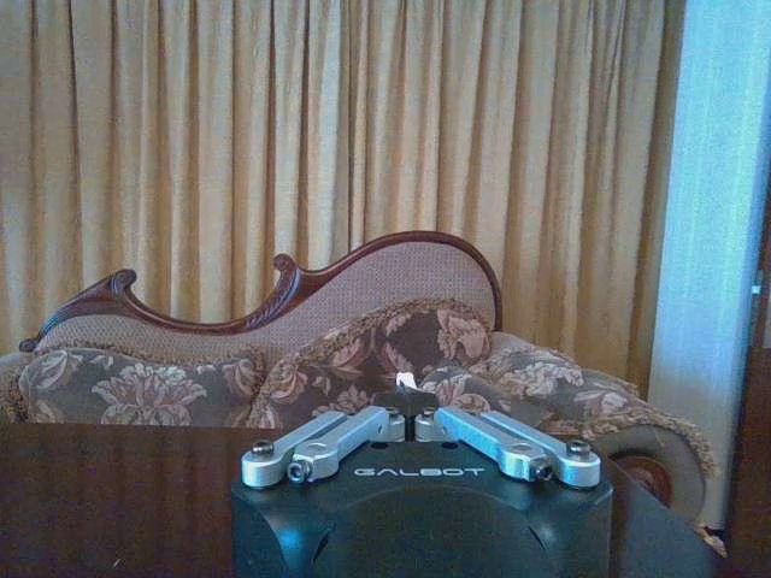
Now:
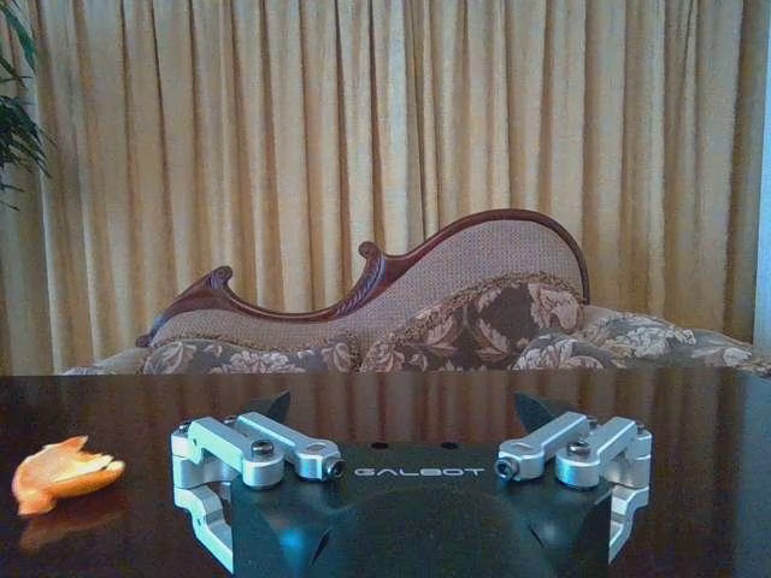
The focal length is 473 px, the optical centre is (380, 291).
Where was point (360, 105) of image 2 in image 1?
[291, 110]
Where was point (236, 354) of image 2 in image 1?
[129, 367]
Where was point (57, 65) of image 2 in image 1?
out of view
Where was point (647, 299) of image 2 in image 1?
[560, 326]
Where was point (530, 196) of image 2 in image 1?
[457, 218]
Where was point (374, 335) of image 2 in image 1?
[281, 352]
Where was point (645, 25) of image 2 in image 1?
[573, 63]
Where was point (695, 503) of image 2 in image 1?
out of view
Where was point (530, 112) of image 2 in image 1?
[461, 134]
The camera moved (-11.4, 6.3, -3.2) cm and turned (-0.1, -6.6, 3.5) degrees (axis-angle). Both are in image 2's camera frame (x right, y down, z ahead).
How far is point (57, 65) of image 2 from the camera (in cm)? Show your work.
Match in image 1: out of view, so can't triangulate
Depth ≈ 222.1 cm
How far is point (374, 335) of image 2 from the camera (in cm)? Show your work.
Match in image 1: (281, 352)
Lens distortion: small
Corrected for the turn = (281, 352) rotated by (0.1, 6.6, -3.5) degrees = (341, 354)
Shift in x = 341 − 374 = -33 px
Pixels from centre = 341 − 380 = -39 px
Depth = (focal length × move right − pixels from centre × move ahead) / shift = (473 × (-11.4) − (-39) × (-3.2)) / (-33) = (-5392.2 − 124.8) / (-33) = -5517 / (-33) = 167.2 cm
